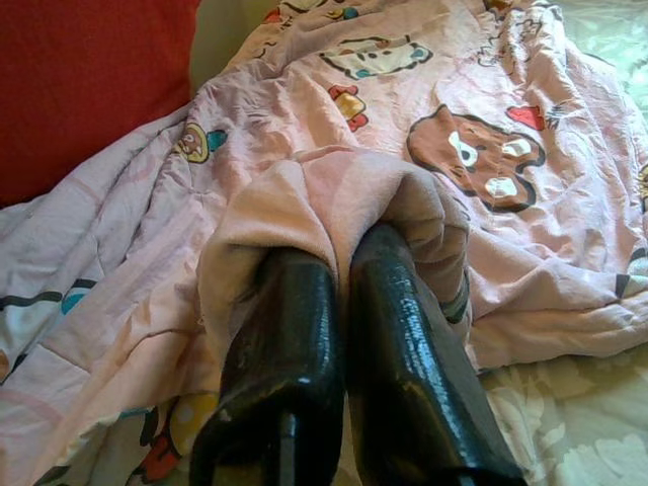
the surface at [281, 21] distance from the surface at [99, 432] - 974 millimeters
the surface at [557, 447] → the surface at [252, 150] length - 498 millimeters
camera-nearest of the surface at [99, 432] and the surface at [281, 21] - The surface at [99, 432]
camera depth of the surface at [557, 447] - 327 millimeters
